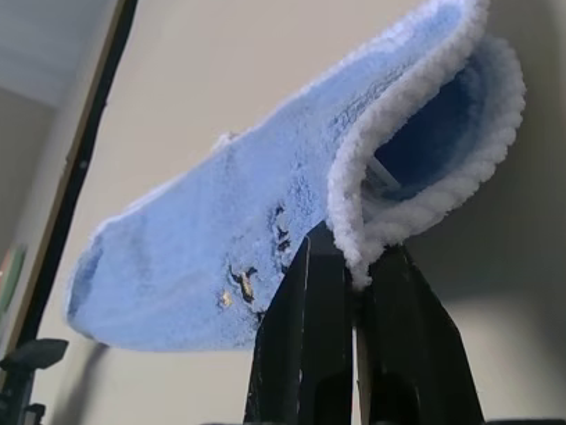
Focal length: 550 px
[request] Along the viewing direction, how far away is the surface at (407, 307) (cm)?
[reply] About 9.2 cm.
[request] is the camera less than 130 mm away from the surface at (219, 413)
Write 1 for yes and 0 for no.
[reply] 0
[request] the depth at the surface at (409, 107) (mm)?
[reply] About 129 mm.
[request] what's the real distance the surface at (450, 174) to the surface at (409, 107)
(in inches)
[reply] About 0.7 in.
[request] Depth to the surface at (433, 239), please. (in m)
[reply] About 0.167 m.
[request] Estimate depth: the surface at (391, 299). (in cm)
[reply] About 9.5 cm.
